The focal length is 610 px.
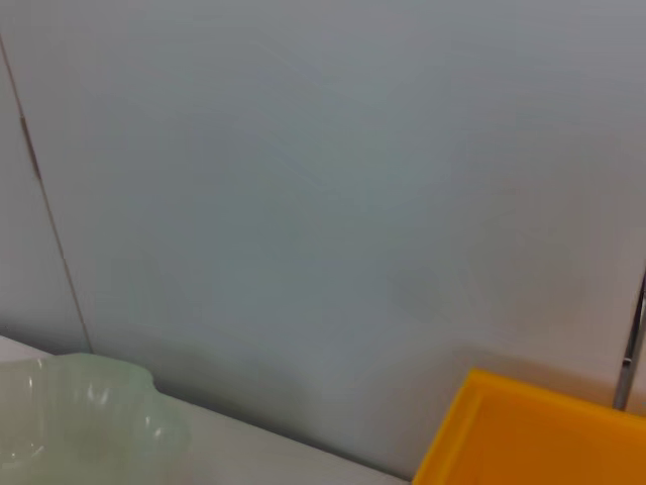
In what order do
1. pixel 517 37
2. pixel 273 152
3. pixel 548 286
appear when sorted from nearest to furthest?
pixel 517 37
pixel 548 286
pixel 273 152

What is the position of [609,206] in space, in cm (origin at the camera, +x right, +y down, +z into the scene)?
(12.6, -1.7, 27.9)

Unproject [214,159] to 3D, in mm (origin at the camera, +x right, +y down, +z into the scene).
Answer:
(-70, -52, 371)

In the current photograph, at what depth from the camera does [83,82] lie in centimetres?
38.7

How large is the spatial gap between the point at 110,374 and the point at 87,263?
100 mm

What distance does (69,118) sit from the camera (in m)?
0.408

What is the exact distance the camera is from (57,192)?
0.448 meters

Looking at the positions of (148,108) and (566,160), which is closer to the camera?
(566,160)

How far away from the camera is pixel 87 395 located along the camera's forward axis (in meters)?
0.417

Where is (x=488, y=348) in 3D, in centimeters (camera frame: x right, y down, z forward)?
(8.8, 5.8, 34.2)

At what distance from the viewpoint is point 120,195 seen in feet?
1.381

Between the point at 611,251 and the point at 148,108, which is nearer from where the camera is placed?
the point at 611,251

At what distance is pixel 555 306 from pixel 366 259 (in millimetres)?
103

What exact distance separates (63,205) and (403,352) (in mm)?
270

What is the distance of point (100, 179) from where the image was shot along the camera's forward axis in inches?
16.61

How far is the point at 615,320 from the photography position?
0.303m

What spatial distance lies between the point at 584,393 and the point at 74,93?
35.3cm

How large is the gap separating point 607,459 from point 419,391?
0.109m

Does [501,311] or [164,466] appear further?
[164,466]

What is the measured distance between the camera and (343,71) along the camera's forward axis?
0.305m

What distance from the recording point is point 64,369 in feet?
1.380

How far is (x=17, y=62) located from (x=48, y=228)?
5.03 inches

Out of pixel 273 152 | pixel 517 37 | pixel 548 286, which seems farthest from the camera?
pixel 273 152
